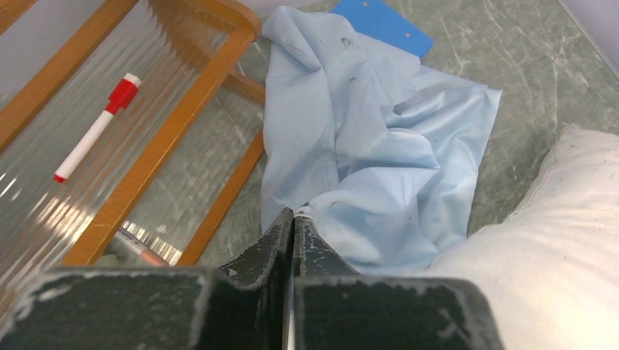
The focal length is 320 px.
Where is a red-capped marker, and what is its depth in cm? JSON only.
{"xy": [95, 126], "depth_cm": 27.5}
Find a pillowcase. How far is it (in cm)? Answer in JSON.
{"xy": [372, 139], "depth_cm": 39.8}
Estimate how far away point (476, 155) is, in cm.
41.6
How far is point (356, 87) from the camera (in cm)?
44.0
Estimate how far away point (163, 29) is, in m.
0.368
